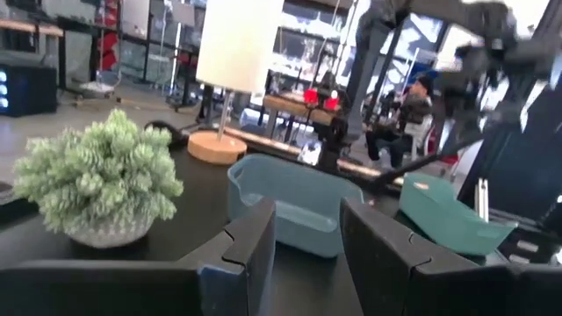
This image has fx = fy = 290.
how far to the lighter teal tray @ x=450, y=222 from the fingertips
Around 43.5 centimetres, I'd say.
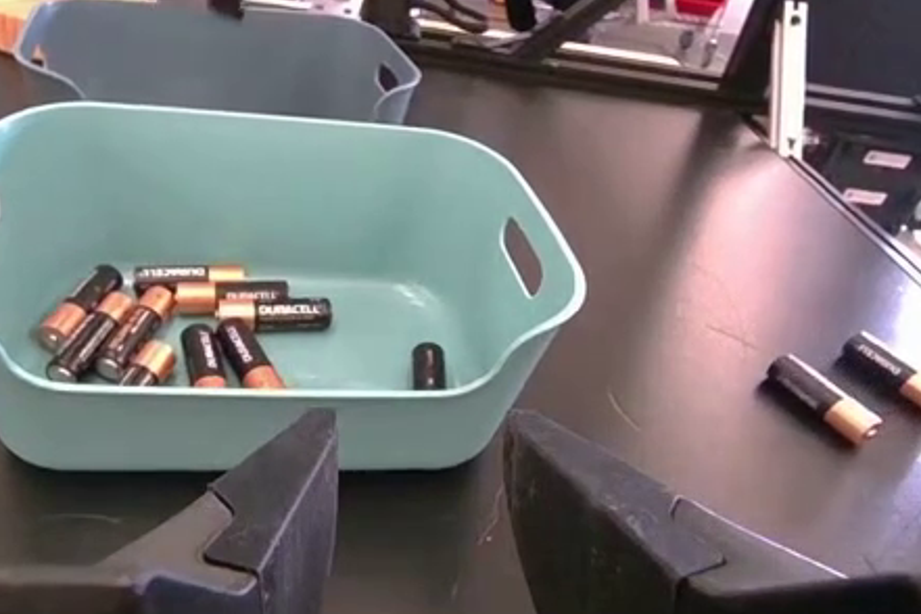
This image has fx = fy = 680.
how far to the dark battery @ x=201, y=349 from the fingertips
Around 20.7 centimetres, I'd say.
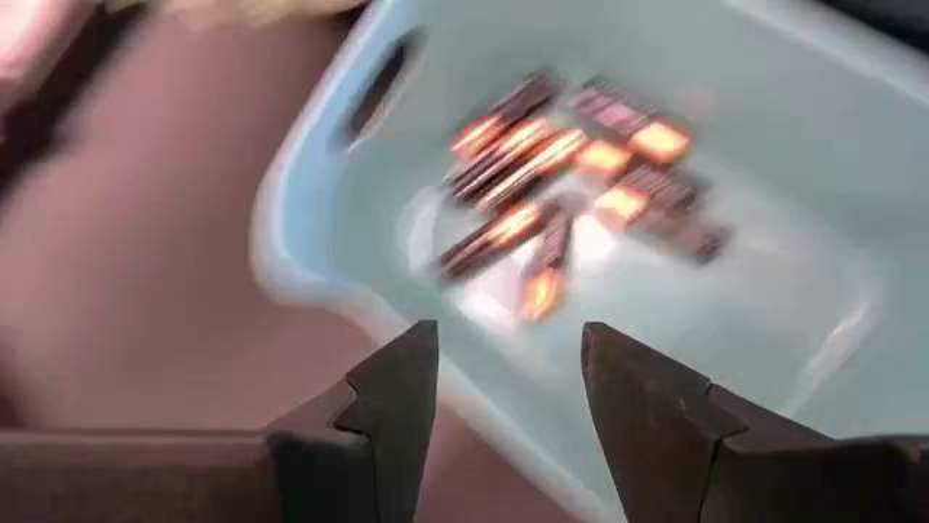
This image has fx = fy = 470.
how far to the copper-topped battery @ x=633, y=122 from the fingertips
Around 13.1 centimetres, I'd say.
